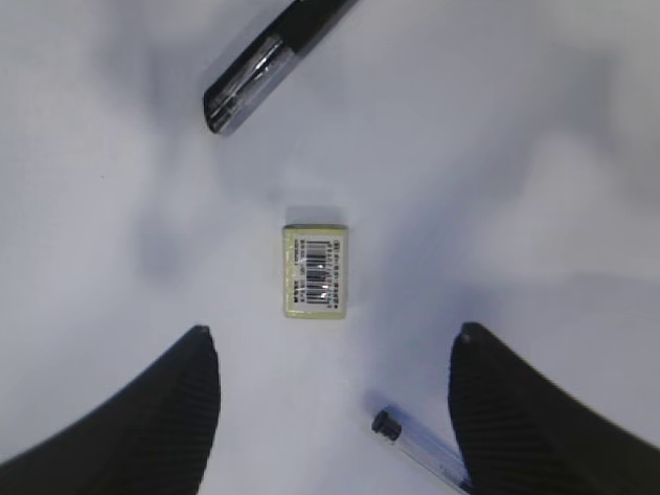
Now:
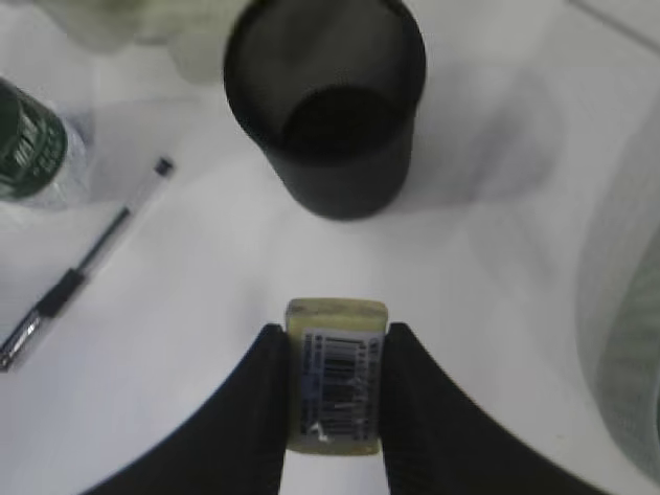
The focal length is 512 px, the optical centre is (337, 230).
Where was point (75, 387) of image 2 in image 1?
[333, 175]
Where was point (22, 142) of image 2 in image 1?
out of view
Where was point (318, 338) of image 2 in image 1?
moved
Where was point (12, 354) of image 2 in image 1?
[228, 105]
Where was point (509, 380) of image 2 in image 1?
out of view
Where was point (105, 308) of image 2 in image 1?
[391, 46]
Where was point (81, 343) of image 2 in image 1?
[344, 104]
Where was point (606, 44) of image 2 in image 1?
out of view
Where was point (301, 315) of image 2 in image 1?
moved
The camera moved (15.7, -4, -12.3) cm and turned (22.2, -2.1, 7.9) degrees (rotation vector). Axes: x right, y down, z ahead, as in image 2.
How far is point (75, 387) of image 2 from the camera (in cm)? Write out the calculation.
In image 1: (333, 175)
Lens distortion: small
With the camera's turn undone = (333, 175) rotated by (-22.2, 2.1, -7.9) degrees = (359, 377)
Disparity in x = 359 − 75 = 284 px
Pixels from centre = 359 − 337 = 22 px
Depth = (focal length × move right − pixels from centre × move ahead) / disparity = (512 × 15.7 − 22 × (-12.3)) / 284 = (8038.4 − (-270.6)) / 284 = 8309 / 284 = 29.3 cm
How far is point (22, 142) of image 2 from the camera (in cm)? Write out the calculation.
In image 1: out of view, so can't triangulate
Estimated depth ≈ 26.3 cm
